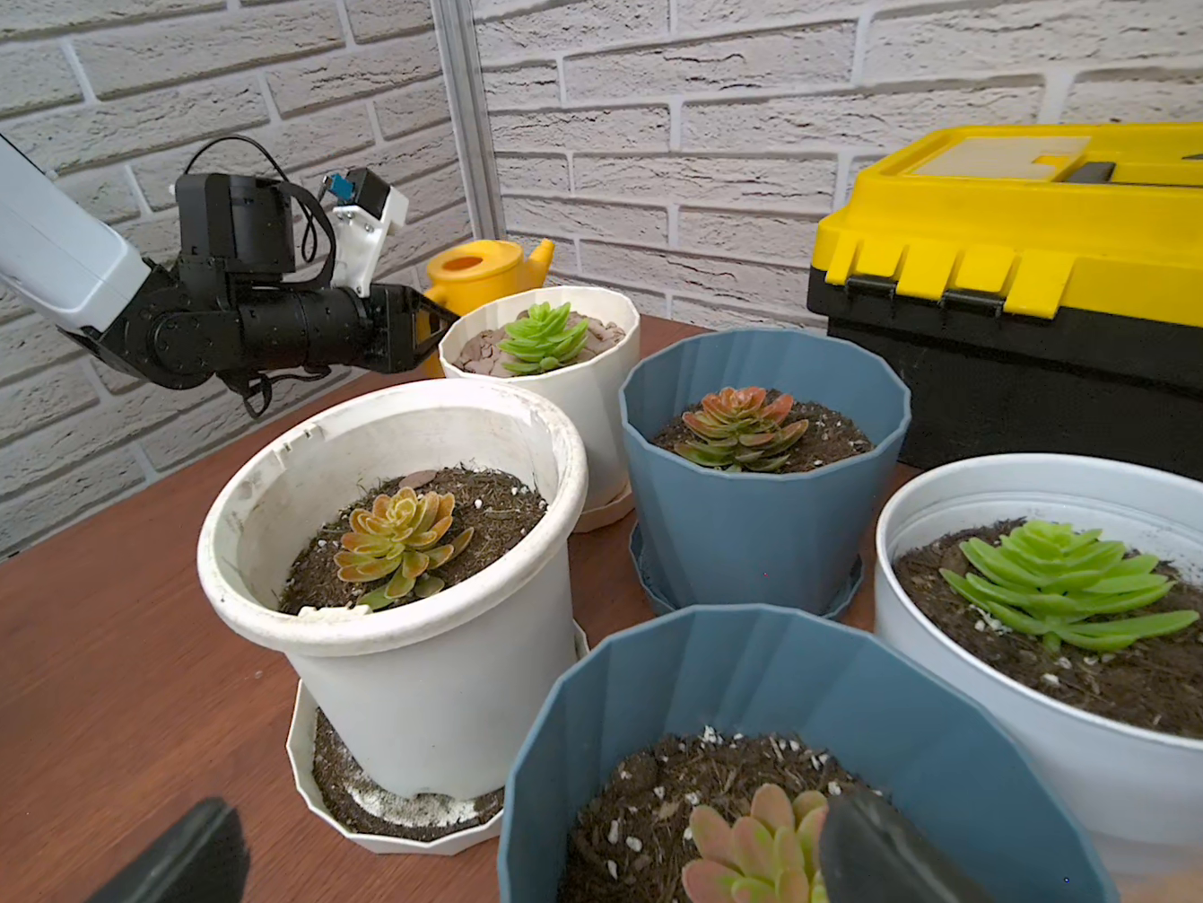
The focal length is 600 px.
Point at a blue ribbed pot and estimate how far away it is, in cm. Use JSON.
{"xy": [749, 538], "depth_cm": 27.8}
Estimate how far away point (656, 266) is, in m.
0.726
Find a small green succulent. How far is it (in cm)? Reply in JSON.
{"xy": [1060, 575], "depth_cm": 21.0}
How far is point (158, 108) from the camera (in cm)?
59.2
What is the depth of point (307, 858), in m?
0.289
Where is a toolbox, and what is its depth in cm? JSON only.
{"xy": [1155, 295], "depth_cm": 28.5}
